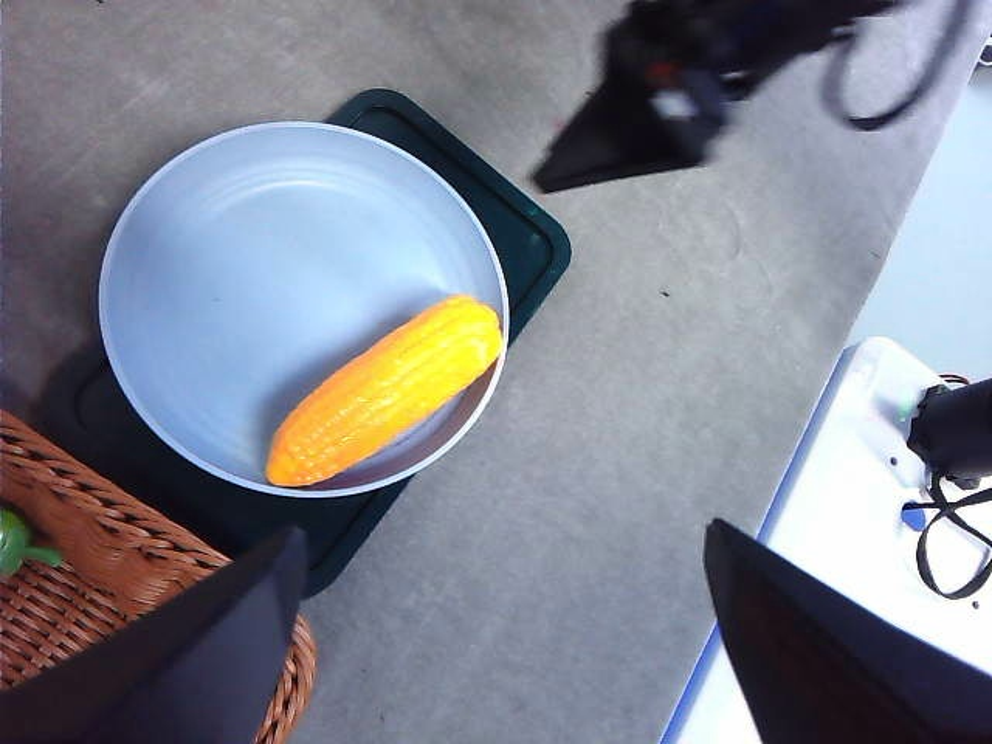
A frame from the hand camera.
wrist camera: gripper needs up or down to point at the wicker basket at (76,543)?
down
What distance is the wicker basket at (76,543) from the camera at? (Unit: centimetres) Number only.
29.9
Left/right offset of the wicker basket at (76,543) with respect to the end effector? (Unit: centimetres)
18.3 left
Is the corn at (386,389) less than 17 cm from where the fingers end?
no
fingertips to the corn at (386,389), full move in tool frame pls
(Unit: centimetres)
6.1 left, then 5.8 down, then 21.7 forward
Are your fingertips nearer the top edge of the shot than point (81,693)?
yes
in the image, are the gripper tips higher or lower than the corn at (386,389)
lower
